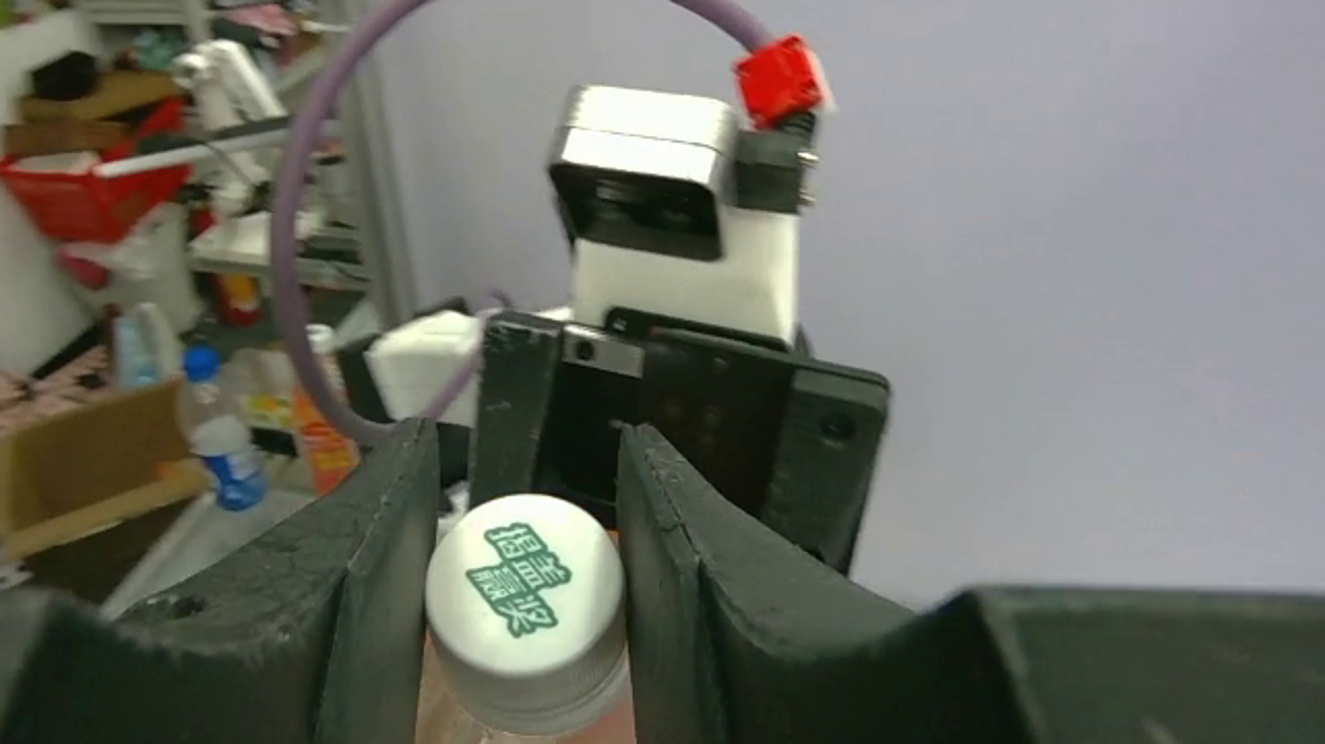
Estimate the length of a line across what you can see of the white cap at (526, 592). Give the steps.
Physical span ≈ 3.4 cm
Edge pixels: (526, 494), (526, 732)
Span in pixels = 732 − 494 = 238 px
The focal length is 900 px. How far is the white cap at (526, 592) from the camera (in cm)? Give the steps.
Depth = focal length × physical span / span in pixels = 900 × 3.4 / 238 = 12.9 cm
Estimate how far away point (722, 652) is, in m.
0.070
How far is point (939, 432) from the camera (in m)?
0.694
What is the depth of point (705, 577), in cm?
8.4
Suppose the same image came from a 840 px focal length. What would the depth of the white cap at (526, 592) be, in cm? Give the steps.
Depth = focal length × physical span / span in pixels = 840 × 3.4 / 238 = 12.0 cm
